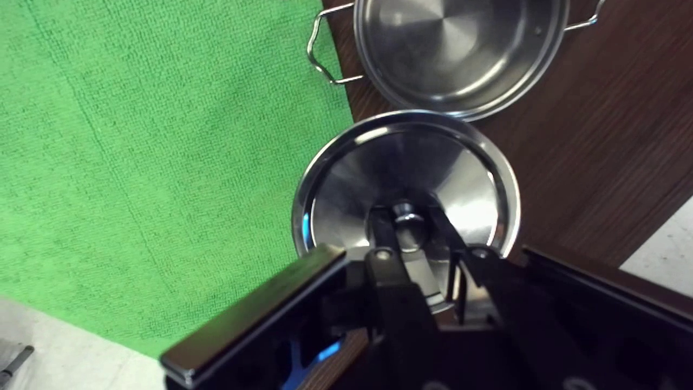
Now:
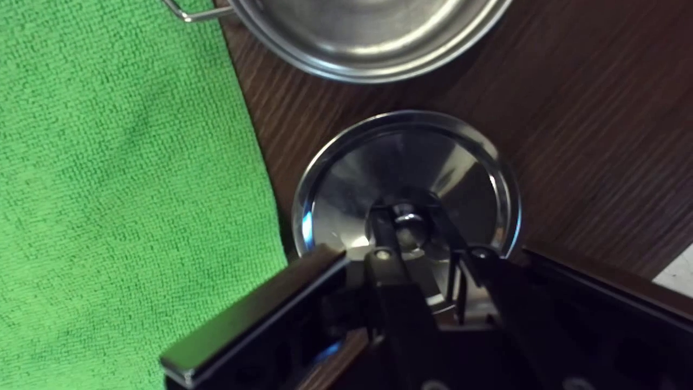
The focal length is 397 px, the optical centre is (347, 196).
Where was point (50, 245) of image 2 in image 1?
[205, 234]
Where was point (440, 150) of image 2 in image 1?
moved
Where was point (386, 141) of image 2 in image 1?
moved
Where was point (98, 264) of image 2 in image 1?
[237, 247]
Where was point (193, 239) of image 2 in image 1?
hidden
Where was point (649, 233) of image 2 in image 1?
[634, 216]
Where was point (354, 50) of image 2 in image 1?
[432, 96]
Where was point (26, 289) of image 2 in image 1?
[183, 267]
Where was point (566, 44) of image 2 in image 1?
[574, 89]
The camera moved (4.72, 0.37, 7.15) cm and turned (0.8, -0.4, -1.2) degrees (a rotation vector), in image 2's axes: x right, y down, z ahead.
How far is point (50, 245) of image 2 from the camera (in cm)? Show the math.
In image 1: (205, 234)
Lens distortion: small
Corrected for the turn = (205, 234) rotated by (-0.8, 0.4, 1.2) degrees = (207, 237)
Shift in x = 207 - 50 = 157 px
Pixels from centre = 207 - 347 = -140 px
Depth = (focal length * move right - pixels from centre * move ahead) / shift = (397 * 4.72 - (-140) * 7.15) / 157 = (1873.84 - (-1001)) / 157 = 2874.84 / 157 = 18.3 cm
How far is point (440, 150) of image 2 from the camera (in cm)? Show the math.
In image 1: it moved, so can't triangulate
Estimated depth ≈ 16.6 cm
